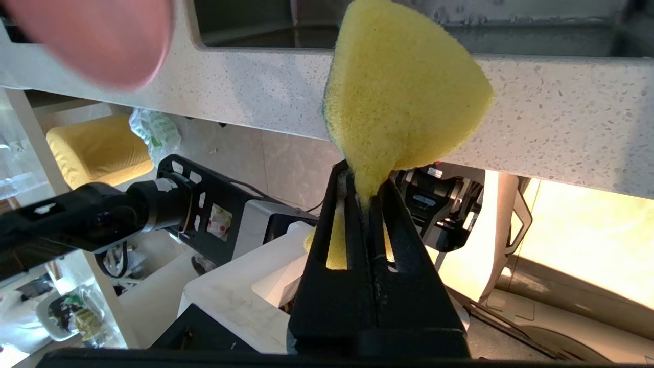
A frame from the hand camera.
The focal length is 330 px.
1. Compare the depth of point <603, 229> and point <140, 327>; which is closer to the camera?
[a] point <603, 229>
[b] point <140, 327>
a
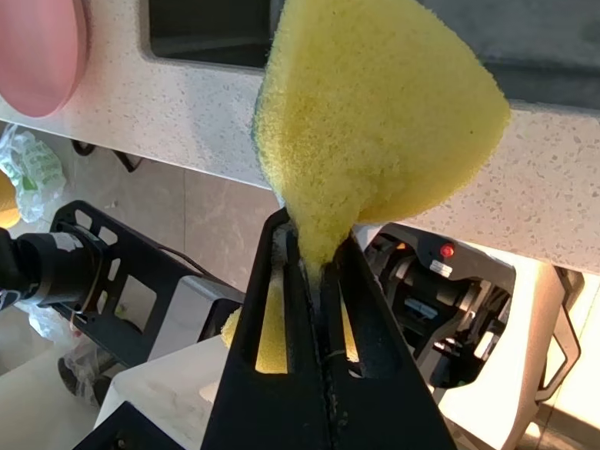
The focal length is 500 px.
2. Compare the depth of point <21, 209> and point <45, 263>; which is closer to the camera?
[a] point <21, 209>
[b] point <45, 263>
b
